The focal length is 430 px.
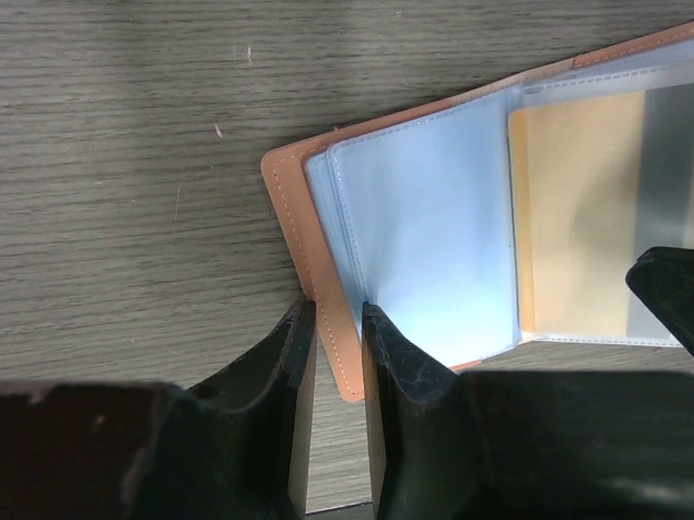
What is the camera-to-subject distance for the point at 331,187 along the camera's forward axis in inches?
5.24

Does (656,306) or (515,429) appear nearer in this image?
(515,429)

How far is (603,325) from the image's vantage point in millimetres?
161

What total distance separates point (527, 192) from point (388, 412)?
0.103m

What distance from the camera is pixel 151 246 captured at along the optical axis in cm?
13.4

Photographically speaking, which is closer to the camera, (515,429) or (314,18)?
(515,429)

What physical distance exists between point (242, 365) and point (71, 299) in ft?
0.267

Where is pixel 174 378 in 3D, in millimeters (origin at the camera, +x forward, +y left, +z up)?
(155, 63, -43)

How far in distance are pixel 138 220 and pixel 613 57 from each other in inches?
6.18

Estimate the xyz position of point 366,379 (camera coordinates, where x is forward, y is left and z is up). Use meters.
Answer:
(0.118, -0.005, -0.033)

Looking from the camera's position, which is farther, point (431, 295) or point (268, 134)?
point (431, 295)

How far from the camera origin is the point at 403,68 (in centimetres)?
12.6

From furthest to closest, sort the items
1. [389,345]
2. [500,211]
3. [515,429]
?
[500,211], [389,345], [515,429]

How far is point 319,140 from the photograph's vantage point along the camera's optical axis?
0.128 m

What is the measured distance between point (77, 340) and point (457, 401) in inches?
5.69

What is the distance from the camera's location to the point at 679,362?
203 mm

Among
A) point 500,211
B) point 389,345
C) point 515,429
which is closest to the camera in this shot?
point 515,429

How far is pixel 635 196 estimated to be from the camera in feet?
0.474

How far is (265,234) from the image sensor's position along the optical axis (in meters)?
0.139

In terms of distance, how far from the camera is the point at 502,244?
0.491ft

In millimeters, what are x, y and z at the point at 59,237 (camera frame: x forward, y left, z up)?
(127, 86, 7)

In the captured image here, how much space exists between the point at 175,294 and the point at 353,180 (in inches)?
2.73

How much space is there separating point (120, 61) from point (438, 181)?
96 millimetres
